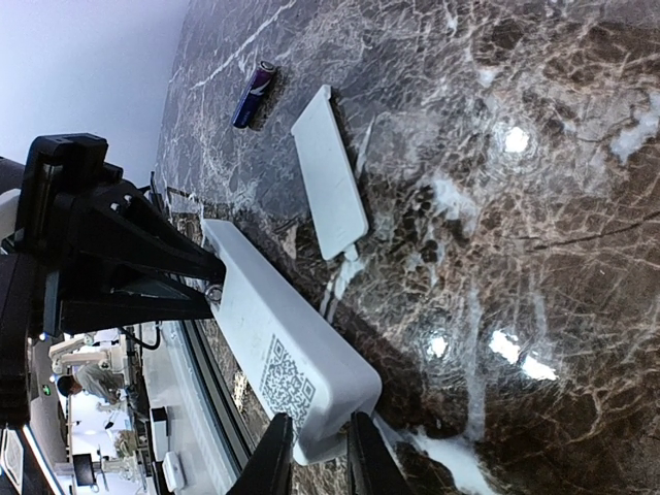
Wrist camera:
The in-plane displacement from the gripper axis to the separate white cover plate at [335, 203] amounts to 5 mm right and 51 mm up.
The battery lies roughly 158 mm from the fingertips.
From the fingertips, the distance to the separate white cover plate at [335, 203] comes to 70 mm.
